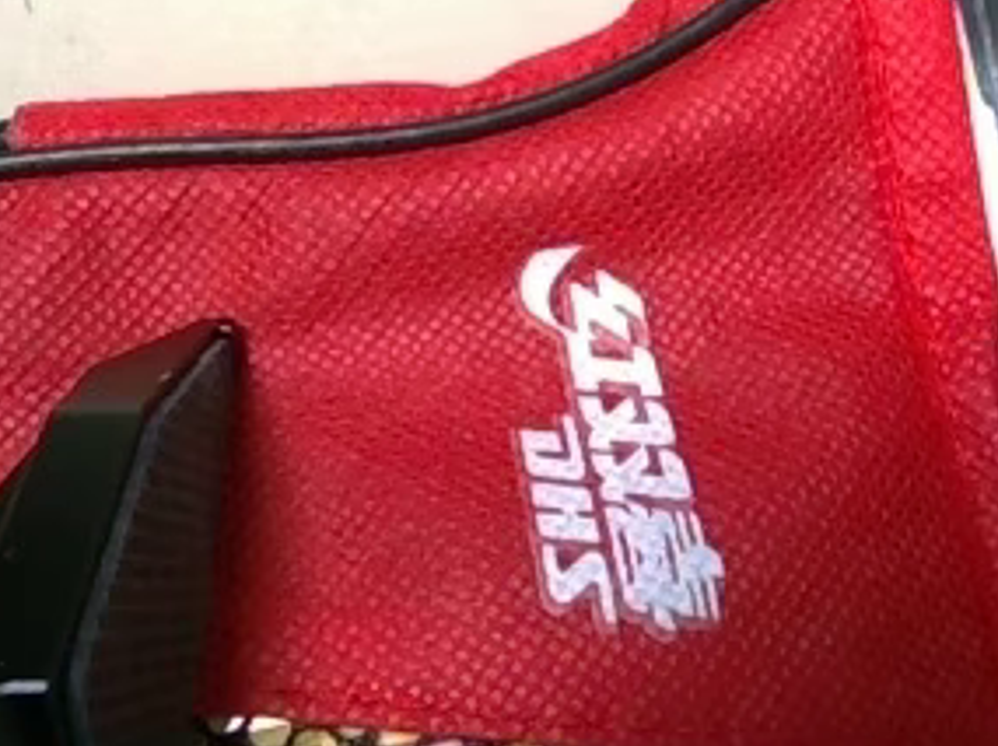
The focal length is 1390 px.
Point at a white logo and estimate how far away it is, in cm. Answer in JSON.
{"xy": [625, 548], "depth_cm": 11.3}
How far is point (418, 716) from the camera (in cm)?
11.0
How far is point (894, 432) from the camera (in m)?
0.12
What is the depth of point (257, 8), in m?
0.14
